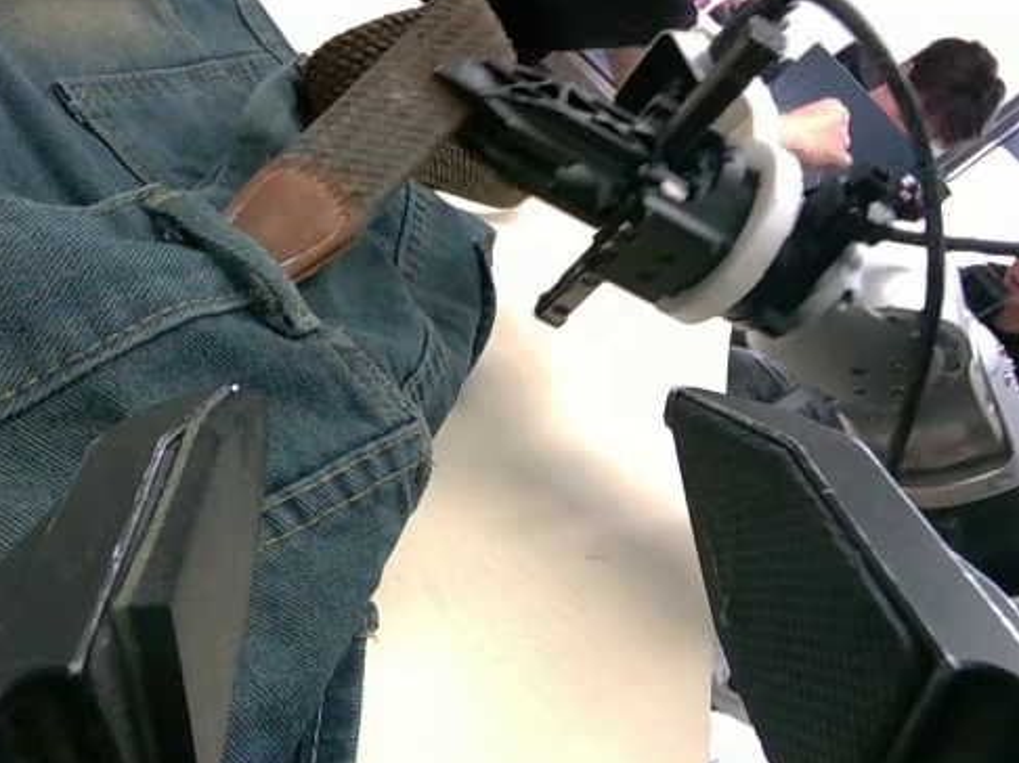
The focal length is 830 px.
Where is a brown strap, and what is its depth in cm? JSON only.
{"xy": [313, 200], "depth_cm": 21.3}
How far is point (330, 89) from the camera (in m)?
0.265
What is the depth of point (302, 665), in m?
0.153
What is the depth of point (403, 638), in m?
0.206
